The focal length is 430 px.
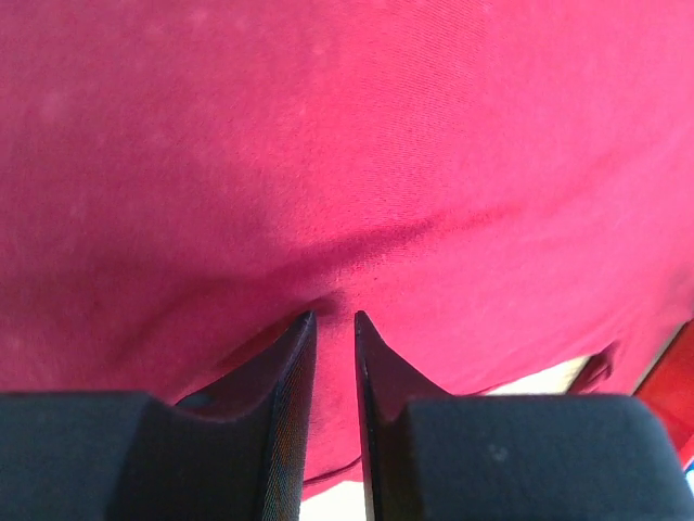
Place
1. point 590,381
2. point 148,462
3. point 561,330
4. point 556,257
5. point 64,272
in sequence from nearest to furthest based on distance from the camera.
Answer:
point 148,462, point 64,272, point 556,257, point 561,330, point 590,381

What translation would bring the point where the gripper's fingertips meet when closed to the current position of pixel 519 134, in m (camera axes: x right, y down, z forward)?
(0.072, -0.069, 0.012)

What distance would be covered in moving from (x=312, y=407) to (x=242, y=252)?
3.27 inches

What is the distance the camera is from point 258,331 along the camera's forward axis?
5.44 inches

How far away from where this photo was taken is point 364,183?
0.13 meters

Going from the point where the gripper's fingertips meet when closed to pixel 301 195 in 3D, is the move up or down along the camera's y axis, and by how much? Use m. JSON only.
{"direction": "up", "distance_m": 0.039}

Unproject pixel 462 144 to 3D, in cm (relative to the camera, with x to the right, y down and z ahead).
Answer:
(3.9, -4.2, 14.8)

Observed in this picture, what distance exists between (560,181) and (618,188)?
0.06 metres

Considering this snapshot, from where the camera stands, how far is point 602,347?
34.2 cm

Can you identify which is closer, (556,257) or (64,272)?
(64,272)

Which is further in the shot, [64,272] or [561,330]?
[561,330]

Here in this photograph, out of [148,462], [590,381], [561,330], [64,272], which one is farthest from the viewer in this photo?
[590,381]

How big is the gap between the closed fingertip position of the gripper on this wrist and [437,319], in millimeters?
63

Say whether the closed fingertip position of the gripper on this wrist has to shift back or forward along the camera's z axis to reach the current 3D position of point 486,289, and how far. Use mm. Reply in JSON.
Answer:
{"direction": "forward", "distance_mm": 51}

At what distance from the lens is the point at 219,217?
0.11m

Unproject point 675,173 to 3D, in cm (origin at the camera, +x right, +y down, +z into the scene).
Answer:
(19.7, -5.6, 25.5)

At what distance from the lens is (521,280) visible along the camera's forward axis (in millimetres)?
214

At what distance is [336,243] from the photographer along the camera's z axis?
138 mm

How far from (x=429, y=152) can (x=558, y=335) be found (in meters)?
0.20

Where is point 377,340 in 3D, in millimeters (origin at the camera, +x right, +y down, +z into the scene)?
(7, 20, 113)

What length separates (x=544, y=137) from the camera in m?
0.17

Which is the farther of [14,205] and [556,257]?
[556,257]

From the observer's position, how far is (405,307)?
174 millimetres

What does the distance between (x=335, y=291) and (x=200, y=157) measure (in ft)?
0.21

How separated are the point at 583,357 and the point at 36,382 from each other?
368mm

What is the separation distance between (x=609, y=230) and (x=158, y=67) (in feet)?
0.81

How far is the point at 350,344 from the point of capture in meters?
0.17
